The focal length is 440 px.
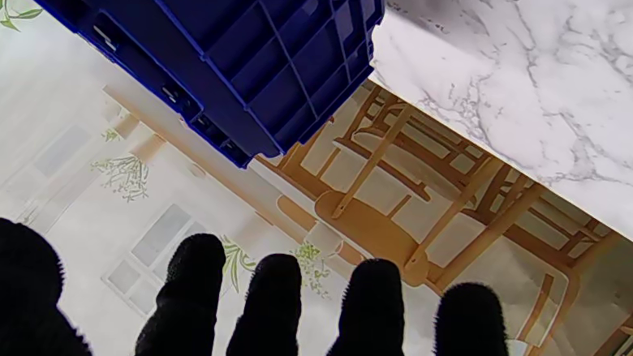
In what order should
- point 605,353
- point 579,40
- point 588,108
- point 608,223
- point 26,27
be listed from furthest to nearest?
point 26,27 → point 605,353 → point 608,223 → point 588,108 → point 579,40

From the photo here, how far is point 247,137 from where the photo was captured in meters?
0.238

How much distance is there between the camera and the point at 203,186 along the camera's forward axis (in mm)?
633

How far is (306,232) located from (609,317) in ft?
1.275

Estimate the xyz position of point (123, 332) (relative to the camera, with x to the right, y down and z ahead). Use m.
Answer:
(-0.261, 0.211, 0.557)

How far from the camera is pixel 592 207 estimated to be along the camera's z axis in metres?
0.382

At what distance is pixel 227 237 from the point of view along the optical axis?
1.991ft

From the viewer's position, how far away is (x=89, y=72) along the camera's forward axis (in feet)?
2.234

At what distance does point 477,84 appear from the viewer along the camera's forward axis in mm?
337

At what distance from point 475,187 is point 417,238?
0.337 feet

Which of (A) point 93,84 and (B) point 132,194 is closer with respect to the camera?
(B) point 132,194

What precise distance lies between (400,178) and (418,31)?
349 millimetres

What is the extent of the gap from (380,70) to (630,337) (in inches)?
18.98

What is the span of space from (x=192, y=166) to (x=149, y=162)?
0.067 m

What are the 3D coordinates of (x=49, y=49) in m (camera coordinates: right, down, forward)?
(-0.433, -0.212, 0.673)

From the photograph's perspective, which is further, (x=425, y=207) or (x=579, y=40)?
(x=425, y=207)

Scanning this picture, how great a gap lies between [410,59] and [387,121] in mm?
310

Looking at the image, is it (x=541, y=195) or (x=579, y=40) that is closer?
(x=579, y=40)

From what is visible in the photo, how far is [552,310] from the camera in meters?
0.612

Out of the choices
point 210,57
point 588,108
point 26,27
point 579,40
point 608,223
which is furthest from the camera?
point 26,27

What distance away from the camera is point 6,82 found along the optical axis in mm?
653

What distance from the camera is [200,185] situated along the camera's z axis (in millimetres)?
633

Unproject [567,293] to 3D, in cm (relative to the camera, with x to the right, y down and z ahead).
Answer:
(31.2, 14.8, 61.6)
